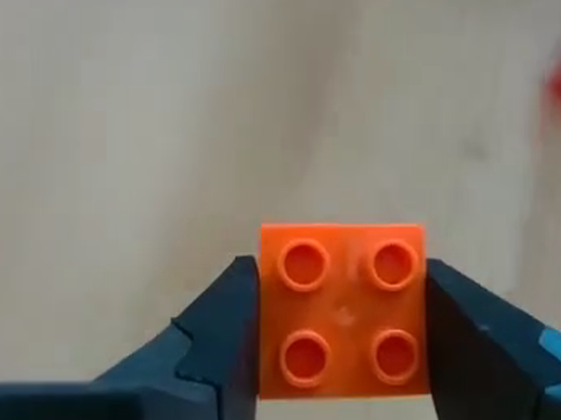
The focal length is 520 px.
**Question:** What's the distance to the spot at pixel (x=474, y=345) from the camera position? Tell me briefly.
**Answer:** 7.5 cm, roughly.

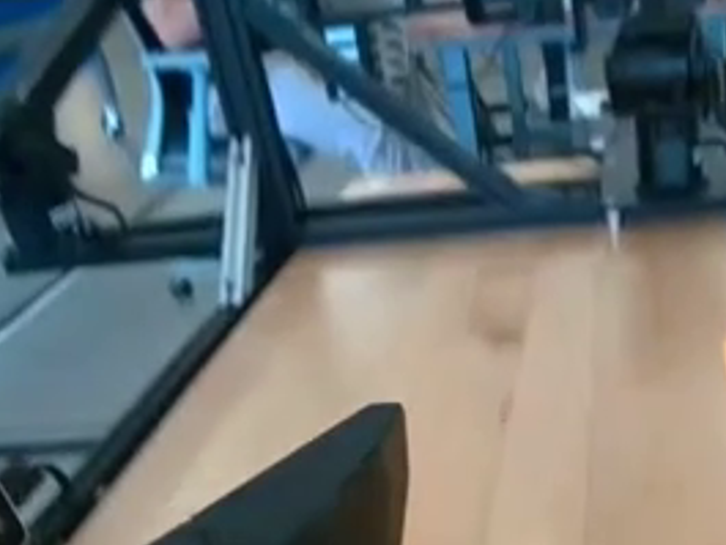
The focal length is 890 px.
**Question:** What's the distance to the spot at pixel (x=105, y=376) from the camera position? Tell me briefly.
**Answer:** 271.9 cm, roughly.

